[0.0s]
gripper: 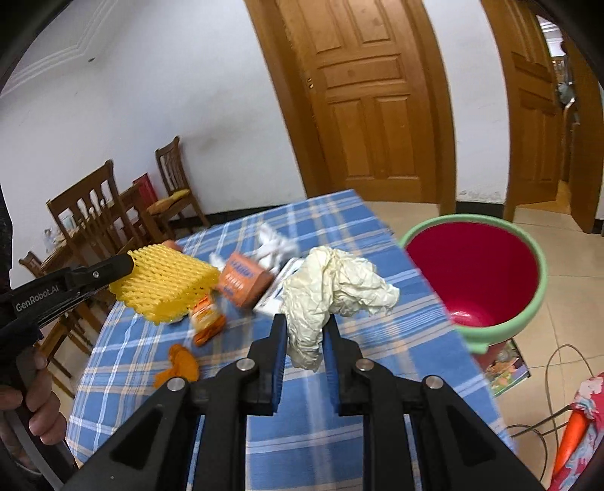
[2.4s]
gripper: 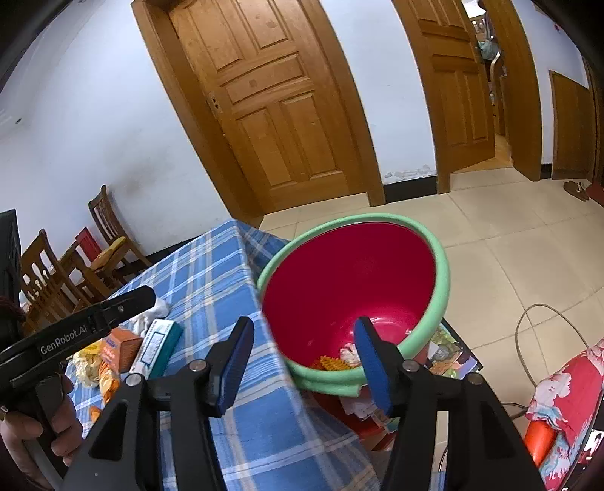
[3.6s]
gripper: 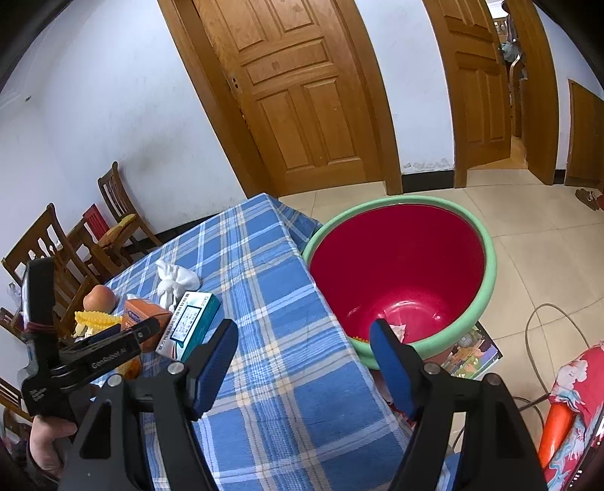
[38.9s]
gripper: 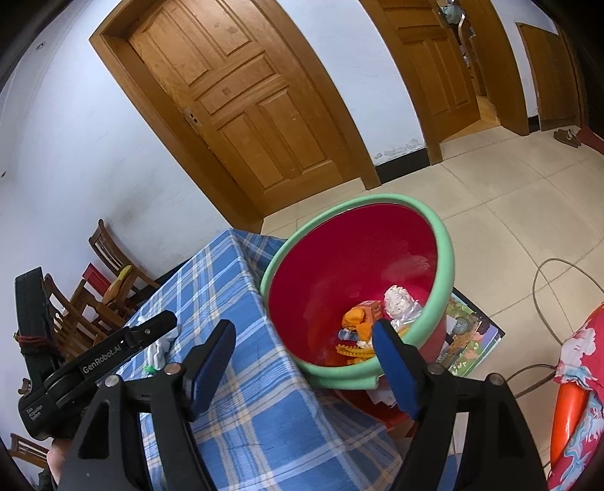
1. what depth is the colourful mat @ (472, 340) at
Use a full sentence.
The camera depth at the colourful mat @ (472, 340) is 32.8 cm.
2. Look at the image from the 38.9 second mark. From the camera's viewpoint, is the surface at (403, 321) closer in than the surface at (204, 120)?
Yes.
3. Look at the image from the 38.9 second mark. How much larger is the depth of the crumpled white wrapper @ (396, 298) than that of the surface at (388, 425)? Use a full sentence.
From the camera, the crumpled white wrapper @ (396, 298) is more distant than the surface at (388, 425) by 15.3 cm.
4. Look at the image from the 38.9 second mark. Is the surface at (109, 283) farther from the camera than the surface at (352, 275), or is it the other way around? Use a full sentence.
Out of the surface at (109, 283) and the surface at (352, 275), the one further from the camera is the surface at (109, 283).
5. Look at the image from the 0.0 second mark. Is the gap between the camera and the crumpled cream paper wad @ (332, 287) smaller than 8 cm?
No.
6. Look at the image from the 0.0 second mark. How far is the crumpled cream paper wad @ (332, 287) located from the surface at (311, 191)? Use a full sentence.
As the crow flies, the crumpled cream paper wad @ (332, 287) to the surface at (311, 191) is 148.3 cm.
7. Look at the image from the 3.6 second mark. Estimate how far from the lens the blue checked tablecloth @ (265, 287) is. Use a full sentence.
The z-distance from the camera to the blue checked tablecloth @ (265, 287) is 26.2 cm.
